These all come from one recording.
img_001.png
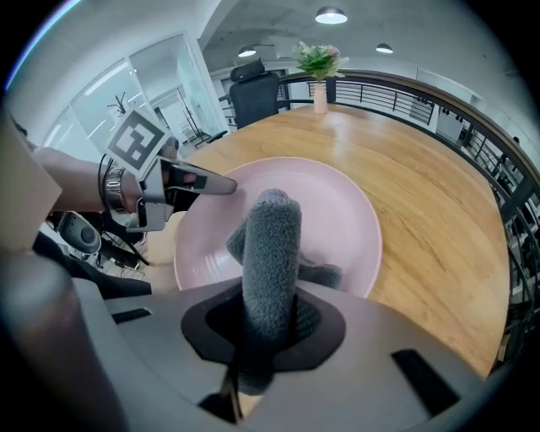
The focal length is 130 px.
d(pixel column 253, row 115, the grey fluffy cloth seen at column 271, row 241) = 129.6 centimeters
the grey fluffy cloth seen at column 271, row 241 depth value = 6.5 centimeters
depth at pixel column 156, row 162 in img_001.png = 10.5 centimeters
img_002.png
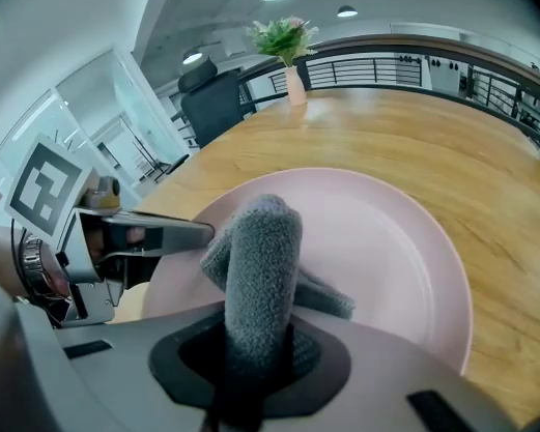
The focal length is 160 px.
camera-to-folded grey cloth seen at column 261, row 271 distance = 6.4 centimeters
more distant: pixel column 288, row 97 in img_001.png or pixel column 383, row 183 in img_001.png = pixel column 288, row 97 in img_001.png
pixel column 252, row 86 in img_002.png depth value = 453.0 centimeters
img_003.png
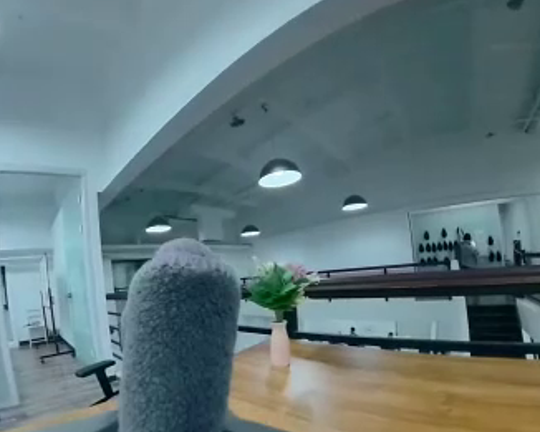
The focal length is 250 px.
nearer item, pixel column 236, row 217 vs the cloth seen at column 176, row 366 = the cloth seen at column 176, row 366
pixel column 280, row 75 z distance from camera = 300.3 centimeters
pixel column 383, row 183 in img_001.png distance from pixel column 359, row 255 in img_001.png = 16.2 centimeters
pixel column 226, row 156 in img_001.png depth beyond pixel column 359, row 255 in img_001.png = 23.4 centimeters
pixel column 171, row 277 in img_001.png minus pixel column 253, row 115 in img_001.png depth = -82.1 centimeters
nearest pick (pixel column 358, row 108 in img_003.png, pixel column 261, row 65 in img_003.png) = pixel column 261, row 65 in img_003.png
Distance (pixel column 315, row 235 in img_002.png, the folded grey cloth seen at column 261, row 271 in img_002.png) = 9.7 centimeters
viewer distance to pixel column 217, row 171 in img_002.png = 31.6 centimeters
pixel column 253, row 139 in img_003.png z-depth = 411.8 centimeters
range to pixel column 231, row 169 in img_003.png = 486.4 centimeters
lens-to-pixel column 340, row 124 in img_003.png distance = 409.1 centimeters
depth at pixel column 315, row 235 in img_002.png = 14.8 centimeters
